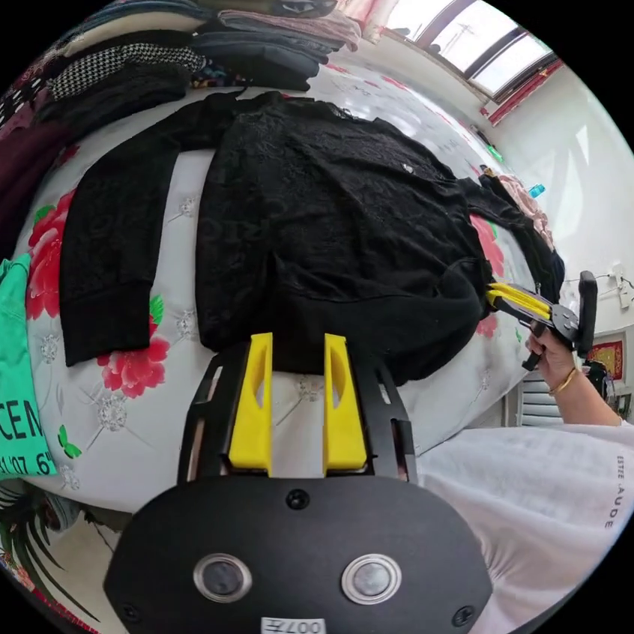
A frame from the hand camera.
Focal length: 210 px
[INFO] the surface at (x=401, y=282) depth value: 23 centimetres.
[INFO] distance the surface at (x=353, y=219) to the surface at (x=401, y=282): 9 centimetres.
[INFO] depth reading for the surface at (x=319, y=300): 19 centimetres.
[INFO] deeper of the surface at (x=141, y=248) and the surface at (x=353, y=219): The surface at (x=353, y=219).
